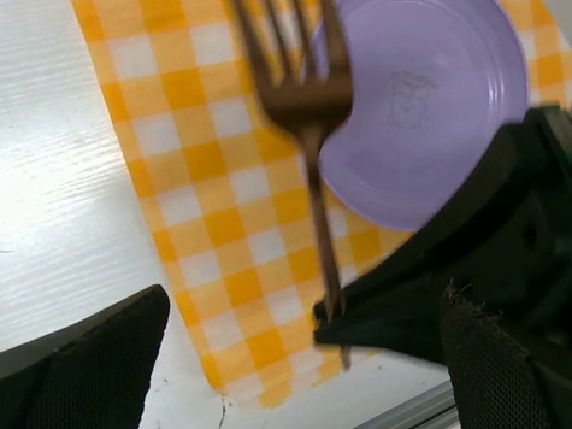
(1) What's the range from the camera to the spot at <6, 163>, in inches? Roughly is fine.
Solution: Estimated at 12 in.
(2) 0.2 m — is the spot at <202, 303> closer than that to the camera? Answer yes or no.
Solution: no
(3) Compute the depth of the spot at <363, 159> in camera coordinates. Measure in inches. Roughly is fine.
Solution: Its depth is about 15 in.
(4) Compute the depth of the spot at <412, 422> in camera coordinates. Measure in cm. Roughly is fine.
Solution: It's about 43 cm away.
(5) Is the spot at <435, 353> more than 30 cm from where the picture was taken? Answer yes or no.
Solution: no
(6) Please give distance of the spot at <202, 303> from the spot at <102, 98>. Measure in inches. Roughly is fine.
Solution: That's roughly 6 in.
